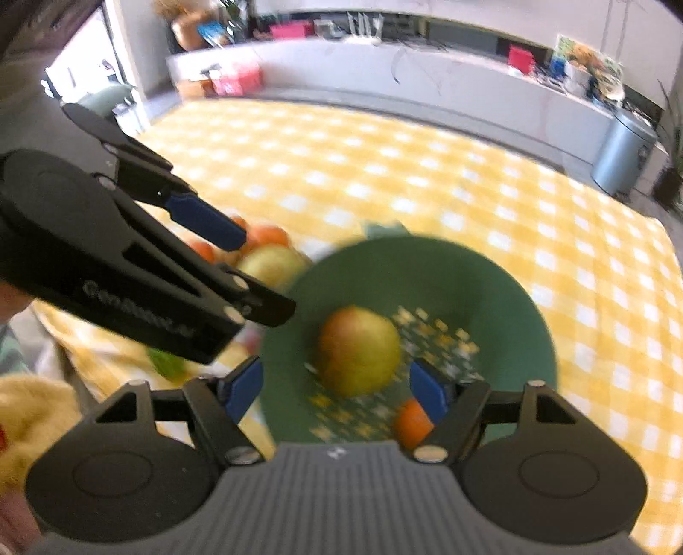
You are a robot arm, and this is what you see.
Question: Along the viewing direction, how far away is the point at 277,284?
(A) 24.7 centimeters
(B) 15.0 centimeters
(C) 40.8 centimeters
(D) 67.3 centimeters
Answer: (A)

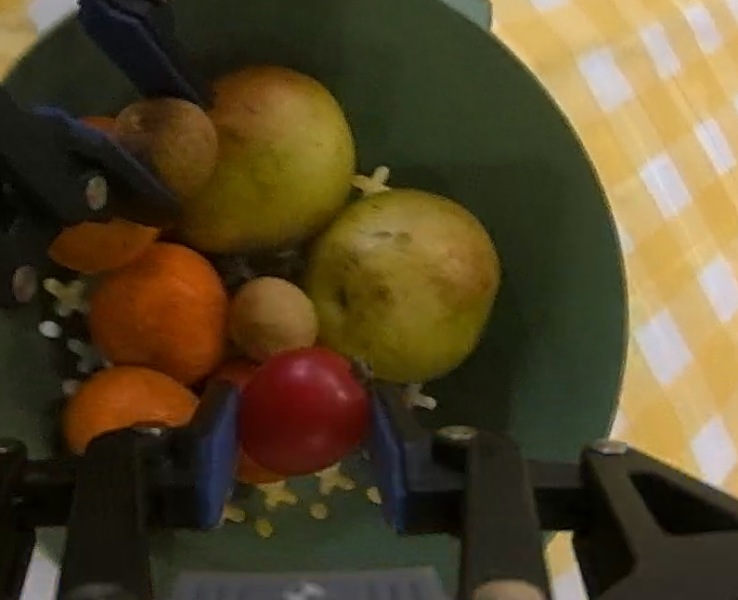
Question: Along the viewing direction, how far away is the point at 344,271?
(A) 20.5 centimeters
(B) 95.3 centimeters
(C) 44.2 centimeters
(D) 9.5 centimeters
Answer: (A)

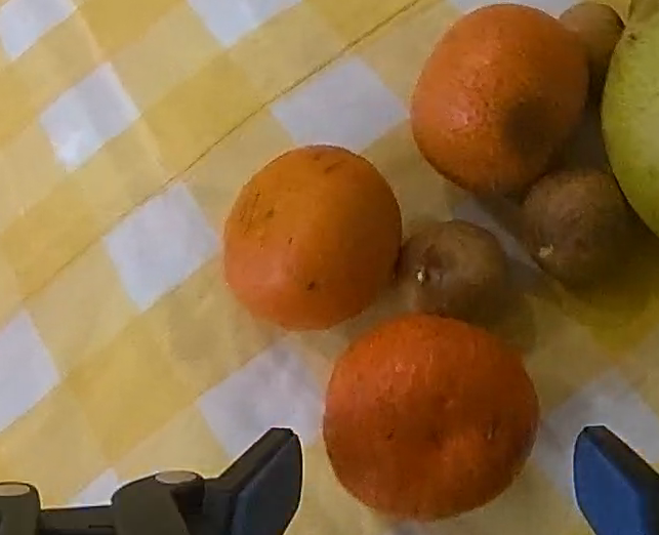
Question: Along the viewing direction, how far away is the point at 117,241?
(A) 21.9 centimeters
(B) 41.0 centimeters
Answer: (A)

